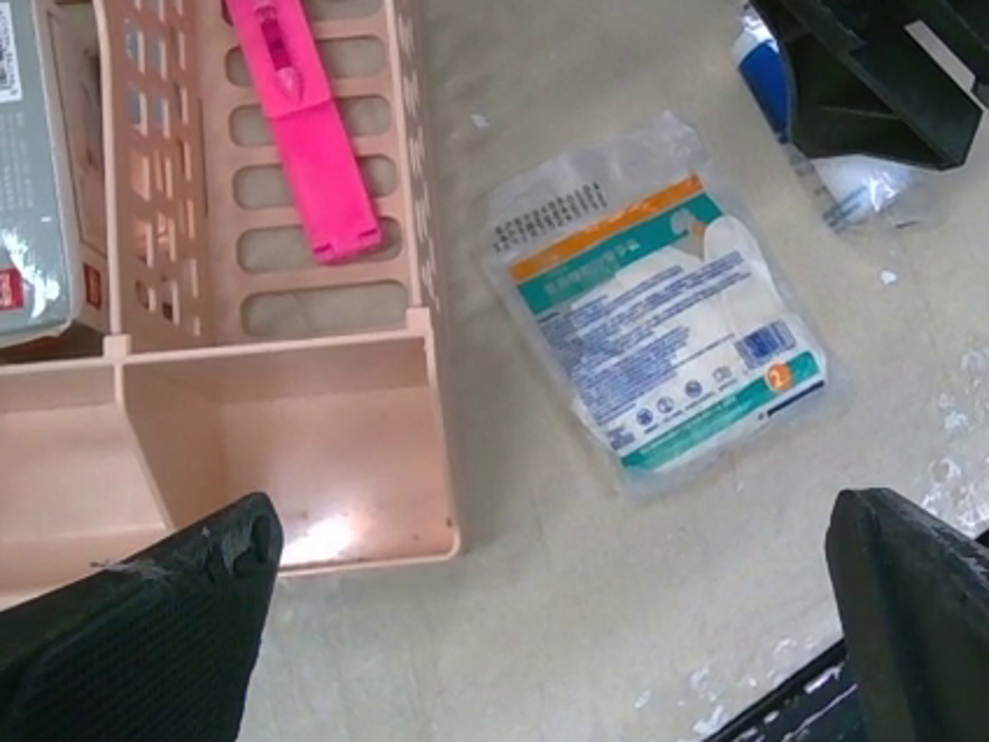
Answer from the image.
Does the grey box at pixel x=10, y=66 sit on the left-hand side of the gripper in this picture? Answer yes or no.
Yes
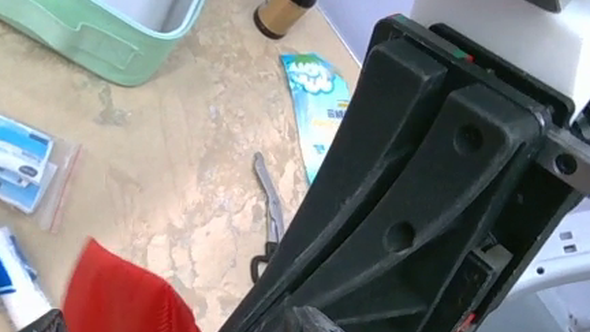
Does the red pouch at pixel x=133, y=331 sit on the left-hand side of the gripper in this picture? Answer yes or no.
Yes
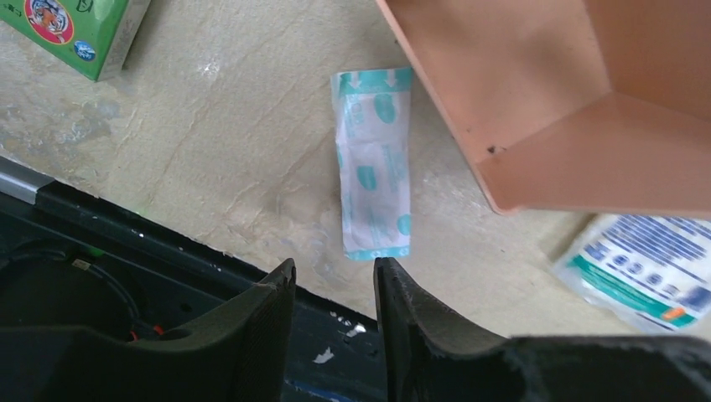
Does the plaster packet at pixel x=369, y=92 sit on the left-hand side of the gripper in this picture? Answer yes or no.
No
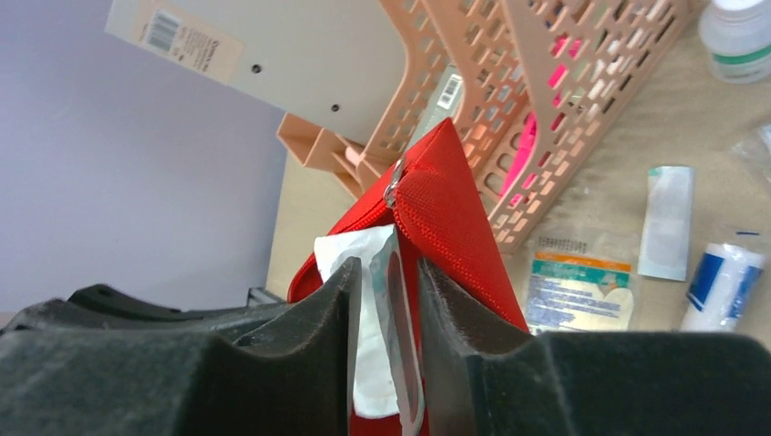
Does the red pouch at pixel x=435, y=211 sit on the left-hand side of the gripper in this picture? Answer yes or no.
No
